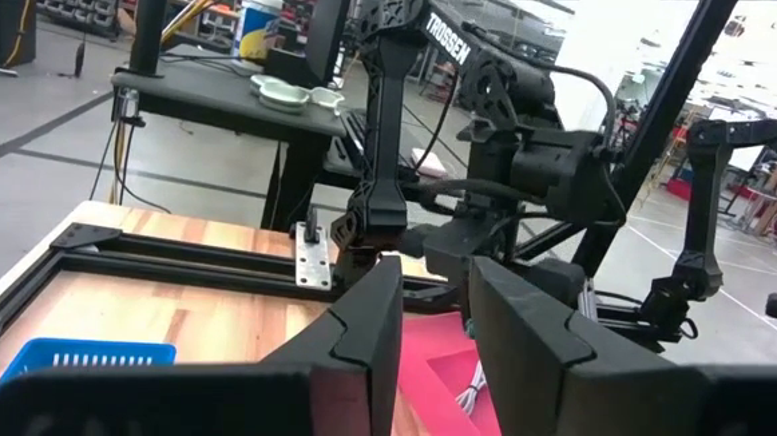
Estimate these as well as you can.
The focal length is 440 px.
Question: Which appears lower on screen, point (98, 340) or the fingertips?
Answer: point (98, 340)

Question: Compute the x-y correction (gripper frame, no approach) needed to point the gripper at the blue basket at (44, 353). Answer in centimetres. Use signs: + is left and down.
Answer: 31.6, 19.6

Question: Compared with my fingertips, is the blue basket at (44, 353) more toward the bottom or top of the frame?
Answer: bottom

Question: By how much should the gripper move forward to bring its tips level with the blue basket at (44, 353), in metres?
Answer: 0.204

